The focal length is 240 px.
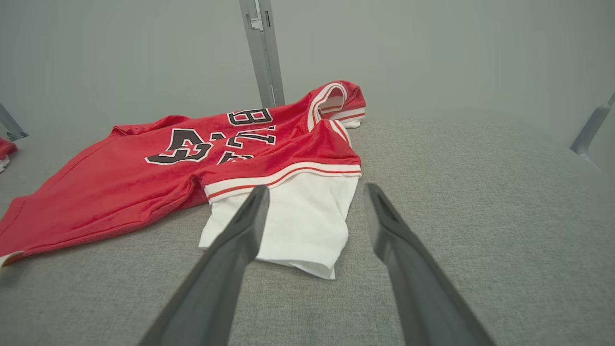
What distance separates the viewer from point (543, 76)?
20.76 inches

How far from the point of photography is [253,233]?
0.086 m

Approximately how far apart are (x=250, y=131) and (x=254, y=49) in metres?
0.289

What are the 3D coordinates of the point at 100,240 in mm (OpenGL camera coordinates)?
(-193, -64, -215)

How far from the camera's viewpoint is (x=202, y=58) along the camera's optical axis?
53.2 centimetres

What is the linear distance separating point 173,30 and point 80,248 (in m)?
0.482

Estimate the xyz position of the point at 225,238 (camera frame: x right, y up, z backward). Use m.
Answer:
(-0.027, -0.022, -0.078)

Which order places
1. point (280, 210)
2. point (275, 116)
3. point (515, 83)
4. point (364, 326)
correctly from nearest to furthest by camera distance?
point (364, 326) < point (280, 210) < point (275, 116) < point (515, 83)

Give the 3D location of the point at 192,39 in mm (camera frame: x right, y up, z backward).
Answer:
(-249, 290, -508)

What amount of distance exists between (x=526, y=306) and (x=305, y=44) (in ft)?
1.743

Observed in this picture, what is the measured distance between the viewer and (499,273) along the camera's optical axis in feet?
0.560

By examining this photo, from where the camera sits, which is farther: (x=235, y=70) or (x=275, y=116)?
(x=235, y=70)

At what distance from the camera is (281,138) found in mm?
313

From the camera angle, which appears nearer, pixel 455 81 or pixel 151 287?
pixel 151 287

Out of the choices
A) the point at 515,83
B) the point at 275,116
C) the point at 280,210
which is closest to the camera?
the point at 280,210

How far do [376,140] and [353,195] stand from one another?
11.4 cm

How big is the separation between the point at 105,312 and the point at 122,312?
0.045 ft

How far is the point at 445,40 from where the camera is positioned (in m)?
0.494

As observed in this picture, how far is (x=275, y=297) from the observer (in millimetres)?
168

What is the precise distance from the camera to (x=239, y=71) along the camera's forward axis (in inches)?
21.52

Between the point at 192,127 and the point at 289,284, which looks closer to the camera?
the point at 289,284

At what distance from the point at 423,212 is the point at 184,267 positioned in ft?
0.693

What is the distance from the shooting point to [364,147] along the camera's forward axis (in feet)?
0.990
